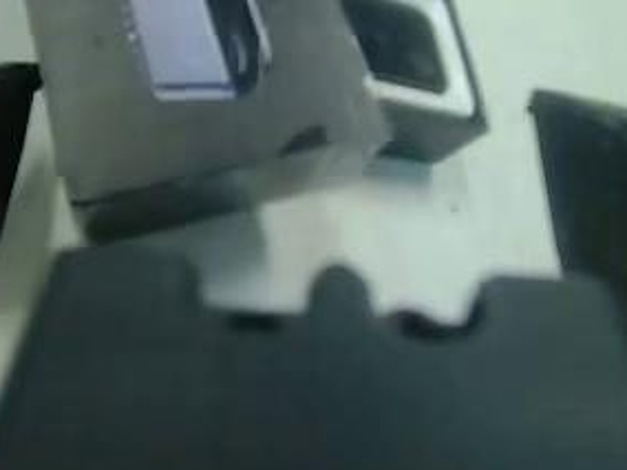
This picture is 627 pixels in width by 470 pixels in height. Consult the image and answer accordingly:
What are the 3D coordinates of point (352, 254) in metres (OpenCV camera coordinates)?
(0.009, 0.005, 0.158)

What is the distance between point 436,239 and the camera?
176mm

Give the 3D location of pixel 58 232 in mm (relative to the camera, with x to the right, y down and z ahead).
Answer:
(-47, 0, 120)

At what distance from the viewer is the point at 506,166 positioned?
0.667 ft

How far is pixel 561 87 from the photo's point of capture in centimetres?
23.8

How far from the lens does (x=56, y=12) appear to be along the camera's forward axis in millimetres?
99

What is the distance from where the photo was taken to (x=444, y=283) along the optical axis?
0.172 m

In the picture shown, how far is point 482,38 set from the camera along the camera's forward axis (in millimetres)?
221

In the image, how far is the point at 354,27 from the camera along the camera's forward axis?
15.7cm

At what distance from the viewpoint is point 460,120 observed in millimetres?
165

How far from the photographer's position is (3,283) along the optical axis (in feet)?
0.368
